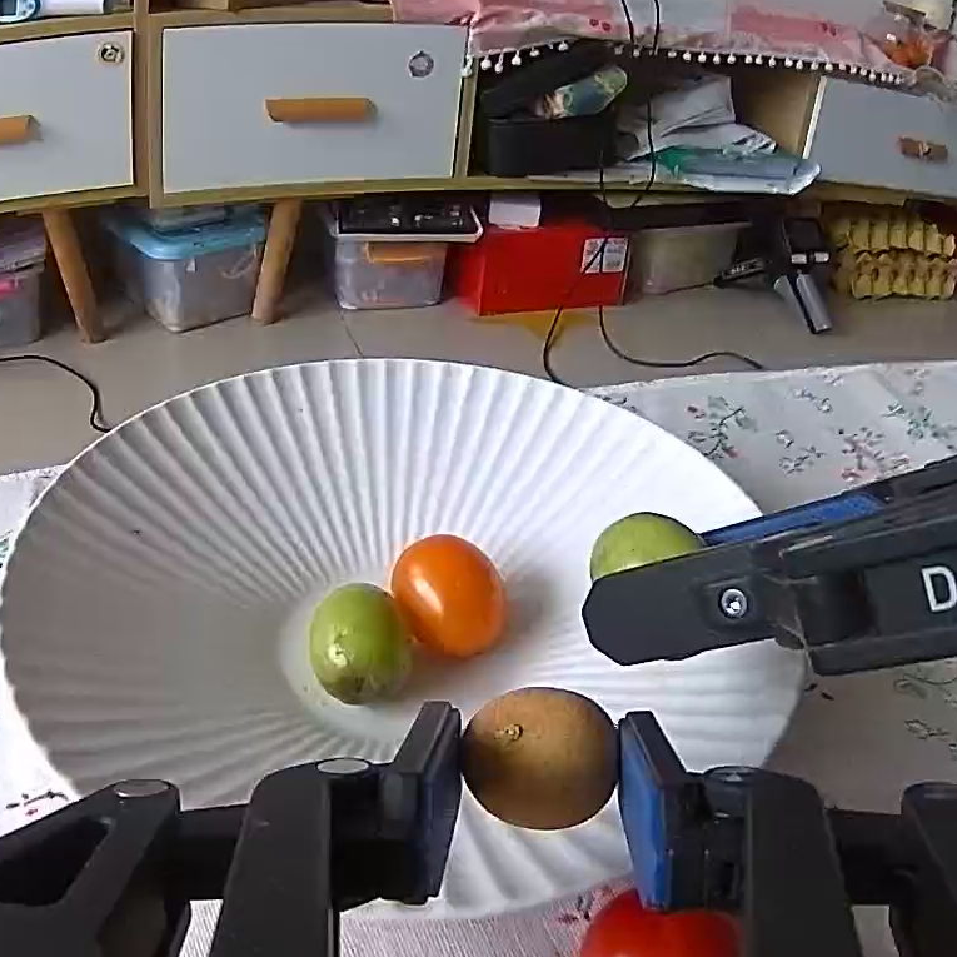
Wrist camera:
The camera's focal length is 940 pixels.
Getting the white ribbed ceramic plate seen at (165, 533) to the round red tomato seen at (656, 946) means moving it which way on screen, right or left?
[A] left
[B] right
B

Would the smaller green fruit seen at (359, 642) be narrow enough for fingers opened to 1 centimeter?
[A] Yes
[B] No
B

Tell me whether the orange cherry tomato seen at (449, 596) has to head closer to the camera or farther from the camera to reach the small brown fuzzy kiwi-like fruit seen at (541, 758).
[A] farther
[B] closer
B

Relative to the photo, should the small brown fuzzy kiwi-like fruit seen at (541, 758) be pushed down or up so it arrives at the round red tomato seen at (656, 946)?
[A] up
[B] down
B

